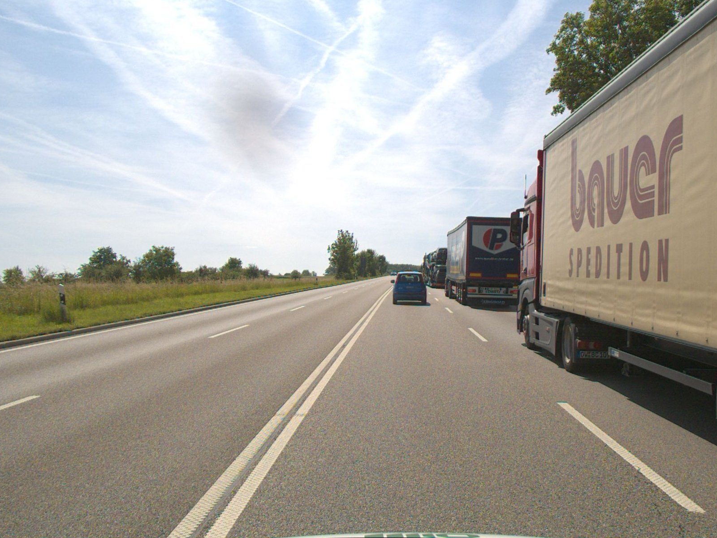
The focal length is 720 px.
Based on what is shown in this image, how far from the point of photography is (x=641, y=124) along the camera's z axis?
8371 mm

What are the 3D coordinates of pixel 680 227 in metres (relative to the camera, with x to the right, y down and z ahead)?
(3.24, -0.40, 7.18)

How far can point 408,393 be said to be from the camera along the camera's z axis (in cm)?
926

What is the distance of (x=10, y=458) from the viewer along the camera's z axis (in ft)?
19.9

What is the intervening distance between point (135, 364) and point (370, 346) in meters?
4.89

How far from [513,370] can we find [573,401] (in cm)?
279

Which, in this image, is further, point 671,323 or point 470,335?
point 470,335

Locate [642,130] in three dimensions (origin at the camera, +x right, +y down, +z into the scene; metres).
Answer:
(3.31, -1.54, 8.32)

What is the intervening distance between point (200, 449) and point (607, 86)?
6.98 metres

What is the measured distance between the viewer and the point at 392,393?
9.34 meters

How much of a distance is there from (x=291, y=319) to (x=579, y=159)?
47.2 ft

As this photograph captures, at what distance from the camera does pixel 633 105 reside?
28.3 ft

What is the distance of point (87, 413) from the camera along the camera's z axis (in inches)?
314

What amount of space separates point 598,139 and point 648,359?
9.95ft

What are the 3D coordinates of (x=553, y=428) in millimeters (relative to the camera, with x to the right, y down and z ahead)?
(1978, 1546, 7295)

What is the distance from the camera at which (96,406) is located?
842cm

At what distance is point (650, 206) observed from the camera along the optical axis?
316 inches

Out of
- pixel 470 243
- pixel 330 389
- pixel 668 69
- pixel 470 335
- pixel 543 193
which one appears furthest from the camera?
pixel 470 243

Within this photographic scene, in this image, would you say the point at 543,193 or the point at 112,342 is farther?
the point at 112,342

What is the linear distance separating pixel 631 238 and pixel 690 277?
6.05ft

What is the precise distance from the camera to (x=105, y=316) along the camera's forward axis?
70.0 ft

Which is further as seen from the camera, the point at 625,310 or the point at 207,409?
the point at 625,310

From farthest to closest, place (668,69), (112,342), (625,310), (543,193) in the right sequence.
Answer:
(112,342), (543,193), (625,310), (668,69)
